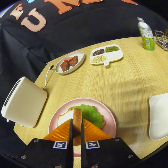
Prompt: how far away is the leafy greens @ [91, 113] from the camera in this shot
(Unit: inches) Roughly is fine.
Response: 8in

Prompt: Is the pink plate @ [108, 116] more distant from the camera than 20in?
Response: no

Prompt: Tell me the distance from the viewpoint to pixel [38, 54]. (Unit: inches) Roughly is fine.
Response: 34in

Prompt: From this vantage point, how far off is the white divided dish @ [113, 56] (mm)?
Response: 328mm

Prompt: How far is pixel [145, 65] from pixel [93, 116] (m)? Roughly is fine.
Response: 0.27m

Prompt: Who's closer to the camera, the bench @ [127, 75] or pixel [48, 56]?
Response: the bench @ [127, 75]

